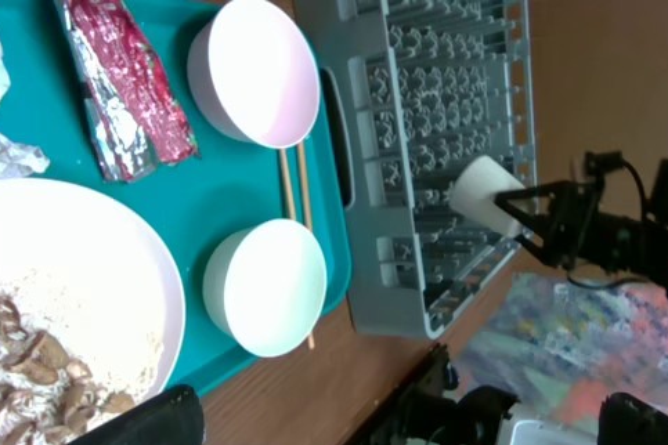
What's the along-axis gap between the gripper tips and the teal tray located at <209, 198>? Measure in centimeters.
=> Approx. 29.0 cm
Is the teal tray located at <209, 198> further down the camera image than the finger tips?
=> No
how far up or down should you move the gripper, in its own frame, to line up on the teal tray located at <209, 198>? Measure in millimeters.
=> Down 56 mm
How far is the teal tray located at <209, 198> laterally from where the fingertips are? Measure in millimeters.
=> Left 164 mm
